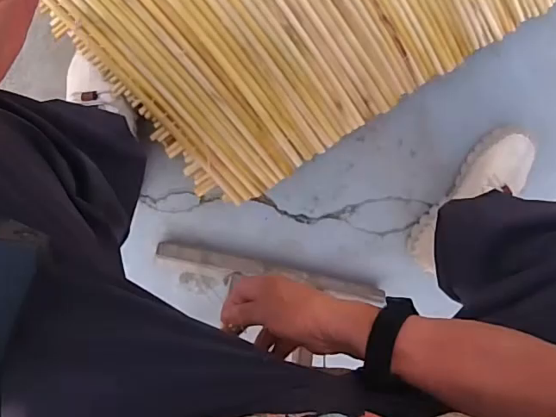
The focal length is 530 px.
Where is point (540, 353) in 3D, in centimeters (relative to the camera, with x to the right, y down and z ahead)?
(16.7, 8.7, 29.8)

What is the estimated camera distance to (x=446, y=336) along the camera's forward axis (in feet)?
1.13

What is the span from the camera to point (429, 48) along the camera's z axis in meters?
0.61

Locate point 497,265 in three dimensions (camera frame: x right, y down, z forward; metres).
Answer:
(0.228, 0.055, 0.514)

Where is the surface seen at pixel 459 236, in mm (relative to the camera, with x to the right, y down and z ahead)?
(207, 29, 581)

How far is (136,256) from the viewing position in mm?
691

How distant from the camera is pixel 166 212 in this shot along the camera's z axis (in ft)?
2.28

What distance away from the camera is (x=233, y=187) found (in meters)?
0.65

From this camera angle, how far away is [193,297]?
29.15 inches

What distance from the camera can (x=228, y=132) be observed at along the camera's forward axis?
1.990ft

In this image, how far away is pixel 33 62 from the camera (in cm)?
59.3

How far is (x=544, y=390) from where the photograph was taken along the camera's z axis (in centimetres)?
28.4
